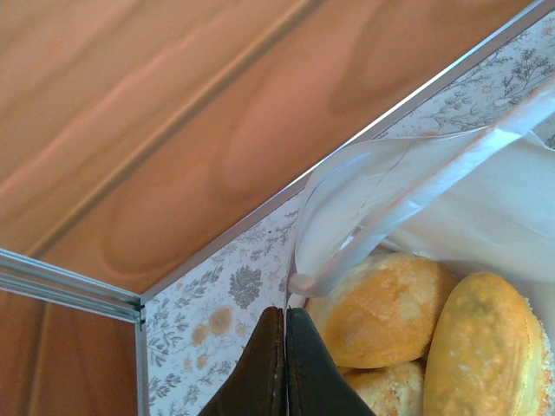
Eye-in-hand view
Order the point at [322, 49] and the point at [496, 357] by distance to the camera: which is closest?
the point at [496, 357]

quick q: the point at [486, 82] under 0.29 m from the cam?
nope

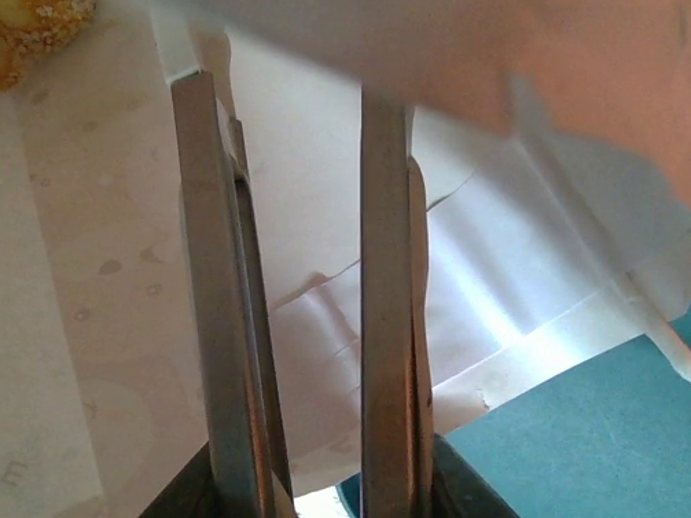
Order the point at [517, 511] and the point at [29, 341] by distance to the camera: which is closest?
the point at [517, 511]

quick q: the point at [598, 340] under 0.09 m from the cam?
nope

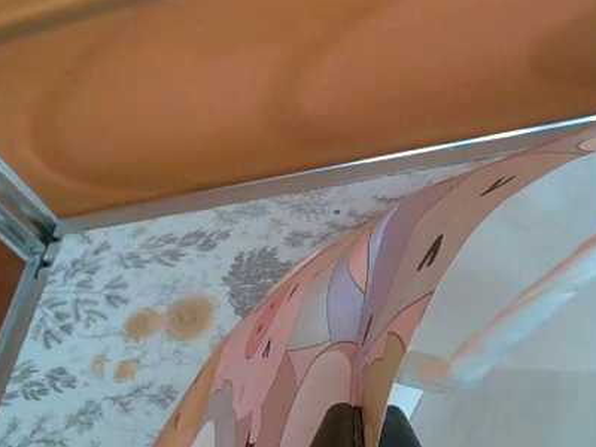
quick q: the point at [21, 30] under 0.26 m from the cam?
nope

